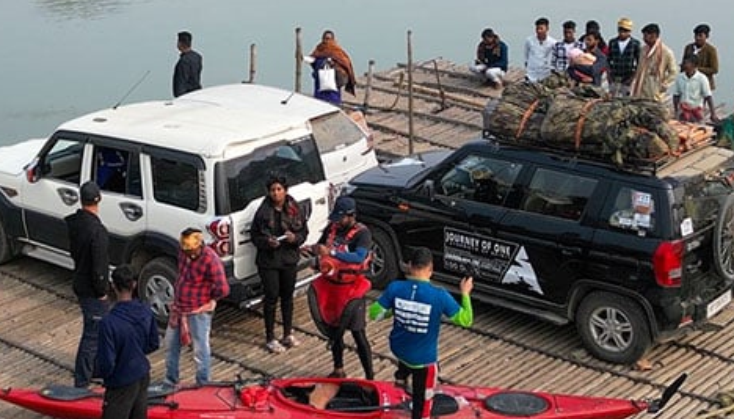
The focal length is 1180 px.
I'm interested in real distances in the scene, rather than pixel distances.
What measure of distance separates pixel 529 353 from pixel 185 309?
3.09 m

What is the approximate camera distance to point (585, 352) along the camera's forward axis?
1019 centimetres

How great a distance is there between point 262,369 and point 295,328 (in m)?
0.86

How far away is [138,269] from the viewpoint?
34.1 ft

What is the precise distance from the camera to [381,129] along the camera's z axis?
17355mm

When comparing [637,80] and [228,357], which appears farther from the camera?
[637,80]

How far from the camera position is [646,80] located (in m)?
15.2

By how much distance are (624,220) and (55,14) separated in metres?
28.4

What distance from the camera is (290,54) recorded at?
2958 cm

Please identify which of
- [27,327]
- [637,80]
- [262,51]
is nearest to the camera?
[27,327]

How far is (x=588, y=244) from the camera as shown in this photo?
9.86 m

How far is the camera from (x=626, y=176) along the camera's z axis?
9810 mm

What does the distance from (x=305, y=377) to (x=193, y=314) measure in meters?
1.22

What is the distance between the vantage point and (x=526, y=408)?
28.9 ft

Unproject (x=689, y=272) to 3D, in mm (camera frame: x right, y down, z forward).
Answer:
(2543, 489, 9744)

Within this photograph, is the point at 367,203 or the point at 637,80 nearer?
the point at 367,203

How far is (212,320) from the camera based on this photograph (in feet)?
35.3

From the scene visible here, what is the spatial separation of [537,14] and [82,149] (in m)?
25.3

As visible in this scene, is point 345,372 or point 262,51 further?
point 262,51

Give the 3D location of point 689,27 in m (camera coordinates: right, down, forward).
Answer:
(8.68, -4.97, 32.82)

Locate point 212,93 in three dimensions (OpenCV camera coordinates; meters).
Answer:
(-1.67, -1.26, 12.59)

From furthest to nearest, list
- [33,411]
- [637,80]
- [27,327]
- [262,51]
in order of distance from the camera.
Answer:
[262,51] > [637,80] > [27,327] > [33,411]

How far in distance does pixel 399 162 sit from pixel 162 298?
9.68 ft
